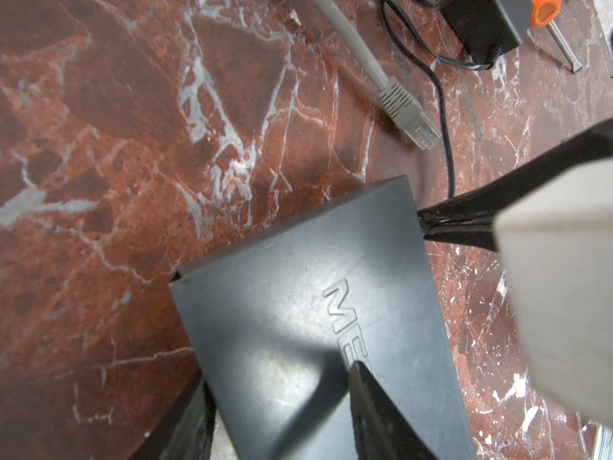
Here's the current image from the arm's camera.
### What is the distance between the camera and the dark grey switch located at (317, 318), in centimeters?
Roughly 9.0 cm.

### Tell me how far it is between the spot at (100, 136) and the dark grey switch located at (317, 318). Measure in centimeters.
I'd say 9.1 cm.

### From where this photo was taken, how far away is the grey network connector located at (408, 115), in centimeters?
13.9 cm or so.

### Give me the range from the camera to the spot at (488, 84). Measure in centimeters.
Close to 20.0 cm.

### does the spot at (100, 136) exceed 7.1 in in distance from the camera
No

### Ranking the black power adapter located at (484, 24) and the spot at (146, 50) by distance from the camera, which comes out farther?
The black power adapter located at (484, 24) is the more distant one.

